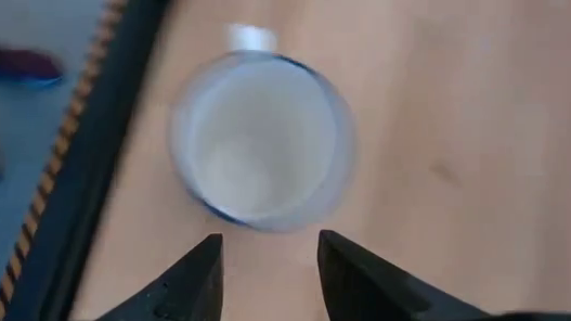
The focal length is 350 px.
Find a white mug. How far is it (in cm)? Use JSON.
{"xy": [262, 141], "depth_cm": 17.4}
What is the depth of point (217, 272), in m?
0.090
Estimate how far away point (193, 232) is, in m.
0.265
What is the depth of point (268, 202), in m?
0.169
